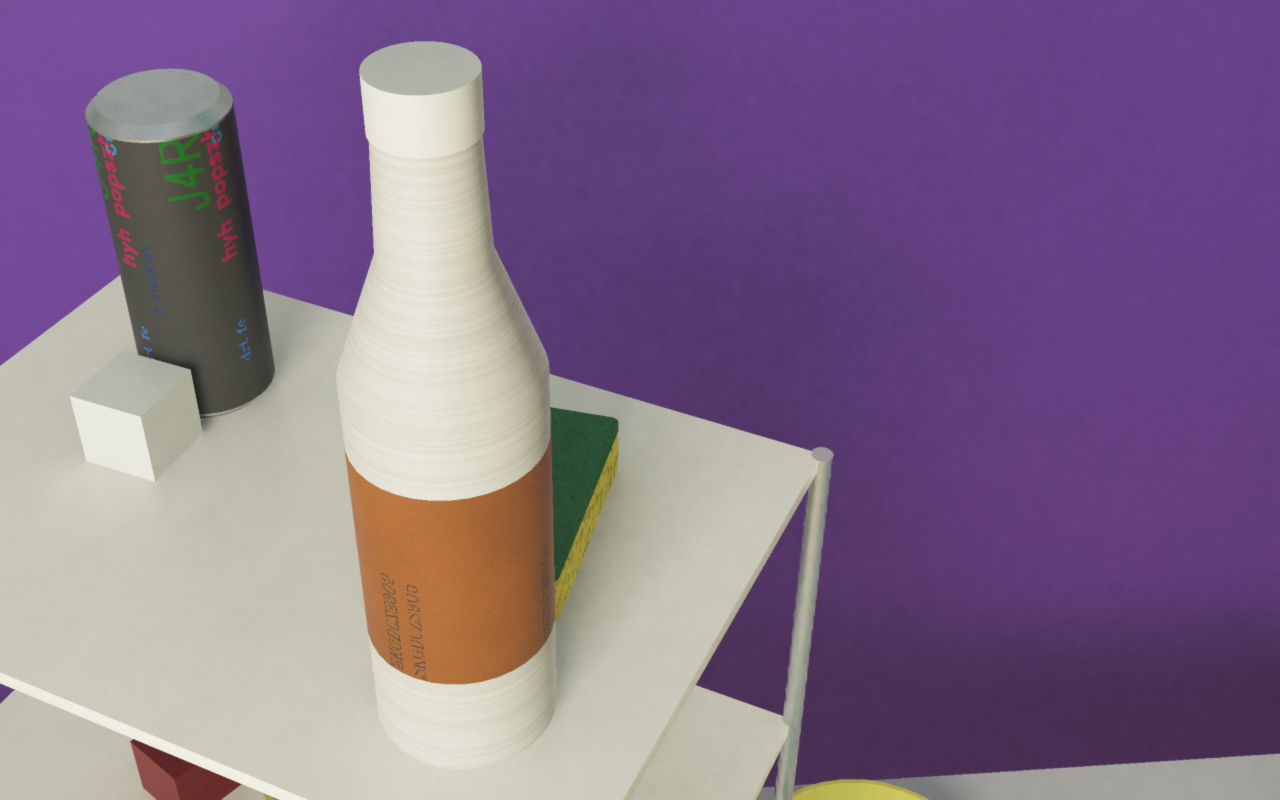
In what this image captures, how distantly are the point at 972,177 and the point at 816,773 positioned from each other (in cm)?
66.0

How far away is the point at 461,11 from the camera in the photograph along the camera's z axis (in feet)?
3.348

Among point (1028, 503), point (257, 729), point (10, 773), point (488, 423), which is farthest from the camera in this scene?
point (1028, 503)

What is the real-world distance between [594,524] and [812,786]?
548 millimetres

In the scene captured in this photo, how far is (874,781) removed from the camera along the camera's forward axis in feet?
3.558

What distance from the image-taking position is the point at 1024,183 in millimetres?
1141

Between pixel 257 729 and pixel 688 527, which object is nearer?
pixel 257 729

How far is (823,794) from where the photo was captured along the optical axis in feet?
3.541

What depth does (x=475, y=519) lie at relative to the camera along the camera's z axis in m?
0.445

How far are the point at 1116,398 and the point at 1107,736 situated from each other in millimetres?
428

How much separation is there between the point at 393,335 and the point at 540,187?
0.701 meters

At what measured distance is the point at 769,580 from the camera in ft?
4.478

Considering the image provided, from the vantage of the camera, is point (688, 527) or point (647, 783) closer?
point (688, 527)

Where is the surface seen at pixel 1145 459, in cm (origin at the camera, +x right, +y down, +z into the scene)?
(42.1, 5.0, 131.9)

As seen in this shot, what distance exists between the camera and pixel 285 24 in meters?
1.015

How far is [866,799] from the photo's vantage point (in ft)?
3.543

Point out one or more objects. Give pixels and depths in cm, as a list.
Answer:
- bottle (447, 432): 42.4 cm
- block (137, 415): 59.7 cm

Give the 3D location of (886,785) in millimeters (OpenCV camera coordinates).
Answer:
(169, 264, 1082)
